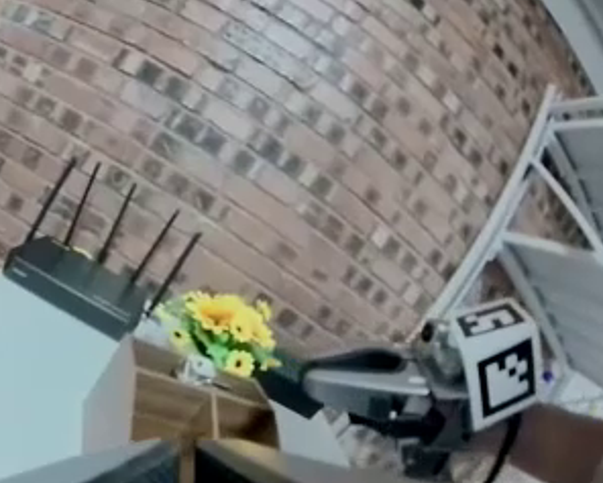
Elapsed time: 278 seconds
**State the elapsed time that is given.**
The elapsed time is 278 seconds.

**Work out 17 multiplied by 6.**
17 multiplied by 6 is 102.

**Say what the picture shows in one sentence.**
It shows a wide-angle view of a tabletop with a router-like device, yellow flowers and a wooden organiser against a brick-patterned wall, with a marker-covered gripper device at the right.

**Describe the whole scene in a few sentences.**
A black device with several upright antennas, which looks like a router, sits on a pale surface near a wooden organiser and a bunch of yellow artificial-looking flowers. On the right, a gripper-like device carrying a cube with black-and-white markers reaches in, with a white metal shelf or rack behind it. A brick-patterned wall fills the background.

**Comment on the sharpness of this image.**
The image is rather soft and blurry, with fine details smeared.

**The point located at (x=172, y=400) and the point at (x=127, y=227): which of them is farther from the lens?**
The point at (x=127, y=227) is the farther one.

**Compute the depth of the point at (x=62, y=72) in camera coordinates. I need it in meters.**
0.510 metres, roughly.

